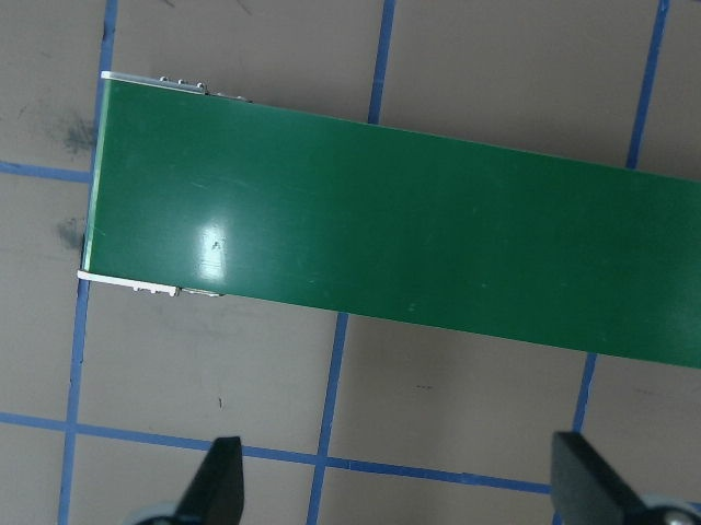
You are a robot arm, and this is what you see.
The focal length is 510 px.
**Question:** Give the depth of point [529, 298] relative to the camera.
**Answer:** Around 40.9 centimetres.

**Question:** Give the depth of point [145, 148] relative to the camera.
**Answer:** Around 38.9 centimetres.

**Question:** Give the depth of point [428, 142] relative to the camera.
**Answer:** Around 39.6 centimetres.

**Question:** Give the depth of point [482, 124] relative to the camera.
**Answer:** Around 46.2 centimetres.

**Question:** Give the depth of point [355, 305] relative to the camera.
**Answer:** Around 40.4 centimetres.

